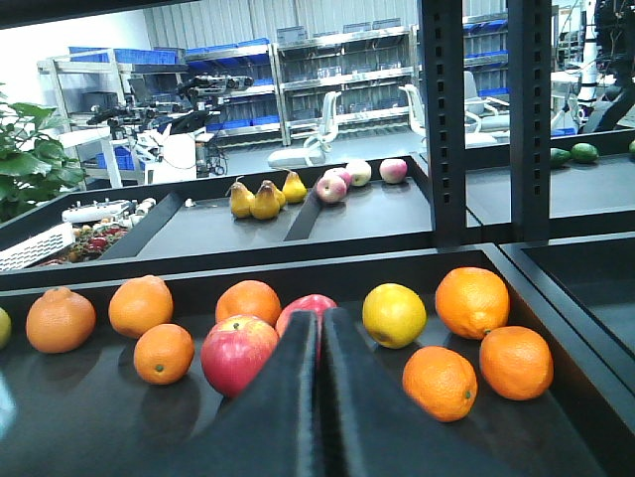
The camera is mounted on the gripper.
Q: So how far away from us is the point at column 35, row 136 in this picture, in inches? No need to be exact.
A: About 94 inches.
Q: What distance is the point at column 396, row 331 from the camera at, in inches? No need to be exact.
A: Depth: 24 inches.
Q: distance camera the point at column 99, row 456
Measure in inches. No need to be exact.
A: Maybe 21 inches.
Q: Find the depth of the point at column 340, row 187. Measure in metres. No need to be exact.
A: 1.31 metres, roughly.
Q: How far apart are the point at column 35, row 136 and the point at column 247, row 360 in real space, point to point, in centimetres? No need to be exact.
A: It comes to 231 centimetres.
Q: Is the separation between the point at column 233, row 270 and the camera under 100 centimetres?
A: Yes
